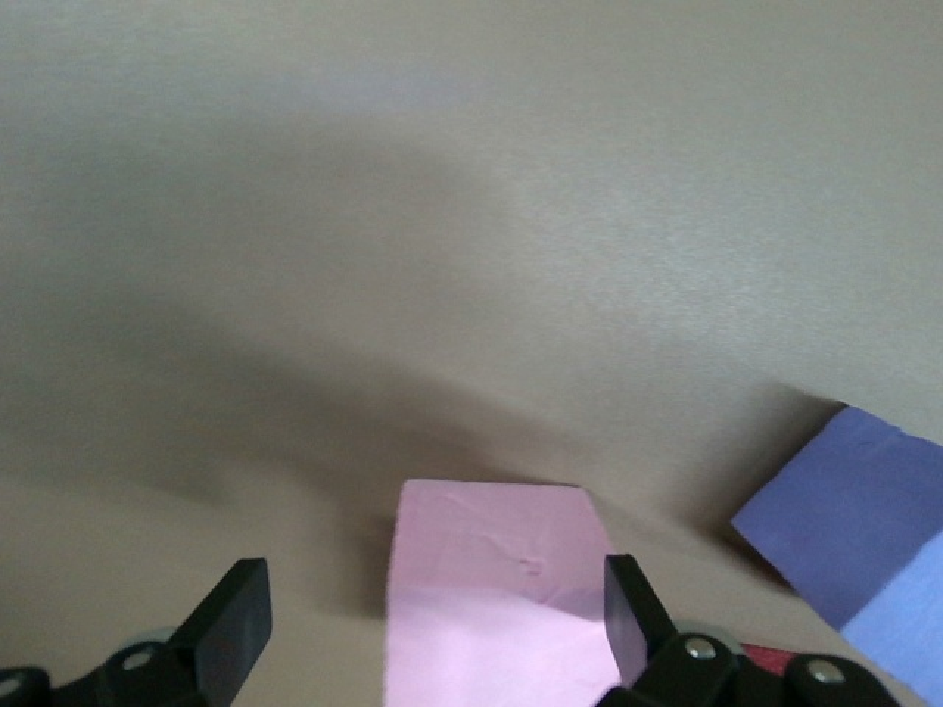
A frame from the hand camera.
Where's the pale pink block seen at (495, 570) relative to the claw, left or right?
right
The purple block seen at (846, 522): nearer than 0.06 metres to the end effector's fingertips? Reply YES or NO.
NO
